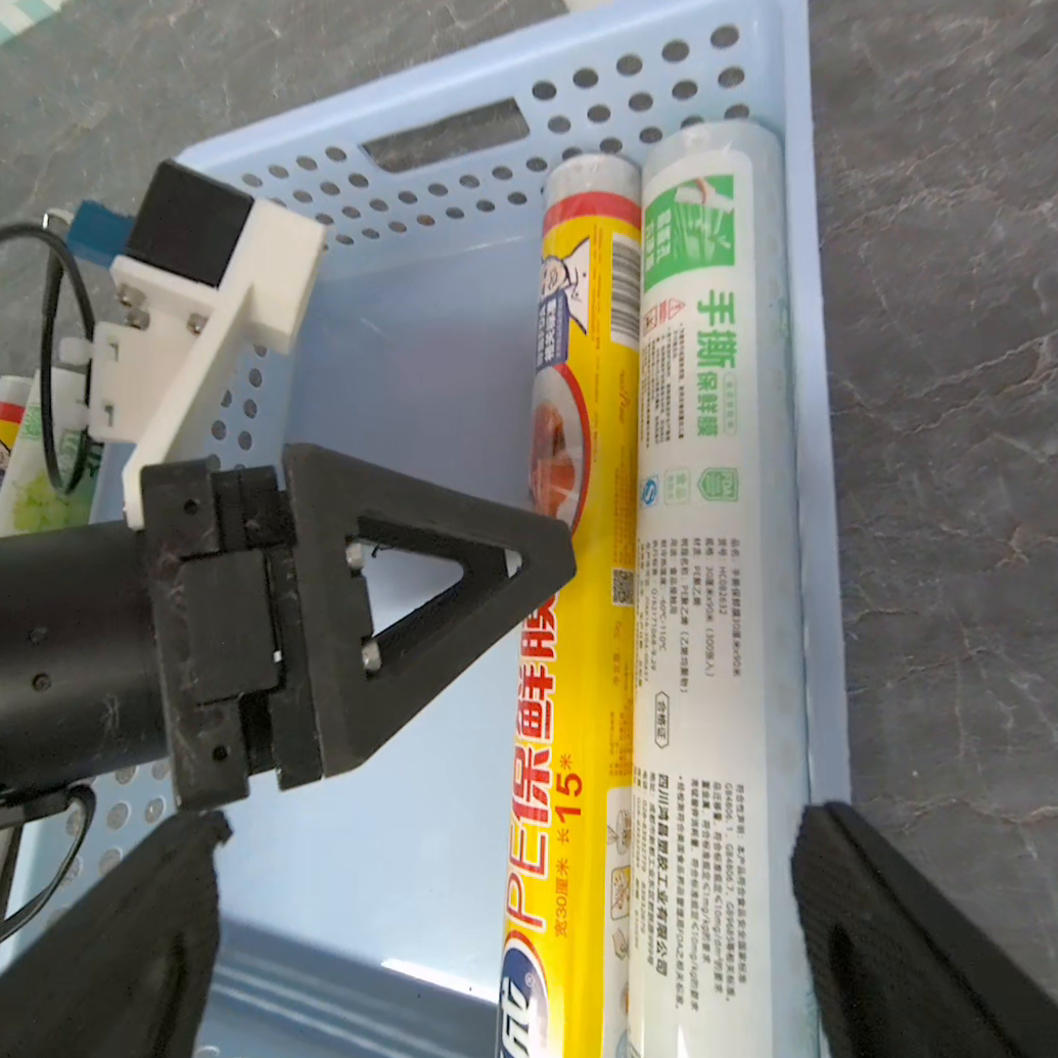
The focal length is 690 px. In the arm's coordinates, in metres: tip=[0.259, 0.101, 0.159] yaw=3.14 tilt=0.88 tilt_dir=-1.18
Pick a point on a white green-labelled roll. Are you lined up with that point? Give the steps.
White green-labelled roll: at (711, 623)
Going straight down, the gripper lands at: (667, 800)
Error right in the image ~ 0.016 m
Error up in the image ~ 0.043 m
Image right, in the arm's axes = (cos(yaw), sin(yaw)) = (cos(3.14), sin(3.14)) = (-1.000, 0.002)
Image up, in the arm's axes = (-sin(yaw), cos(yaw)) = (-0.002, -1.000)
Move = error right * image right + error up * image up = 0.016 * (-1.000, 0.002) + 0.043 * (-0.002, -1.000) = (-0.016, -0.043) m
Target = tip + move = (0.259, 0.101) + (-0.016, -0.043) = (0.243, 0.058) m
Distance to move = sqrt((-0.016)**2 + (-0.043)**2) = 0.046 m
Lined up (within 0.02 m)? 0.046 >= 0.02, so no
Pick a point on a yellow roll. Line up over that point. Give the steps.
Yellow roll: at (579, 730)
Going straight down, the gripper lands at: (667, 800)
Error right in the image ~ -0.027 m
Error up in the image ~ 0.016 m
Image right, in the arm's axes = (cos(yaw), sin(yaw)) = (cos(3.14), sin(3.14)) = (-1.000, 0.002)
Image up, in the arm's axes = (-sin(yaw), cos(yaw)) = (-0.002, -1.000)
Move = error right * image right + error up * image up = -0.027 * (-1.000, 0.002) + 0.016 * (-0.002, -1.000) = (0.027, -0.016) m
Target = tip + move = (0.259, 0.101) + (0.027, -0.016) = (0.286, 0.085) m
Distance to move = sqrt(0.027**2 + (-0.016)**2) = 0.031 m
Lined up before moving (within 0.02 m)? 0.031 >= 0.02, so no
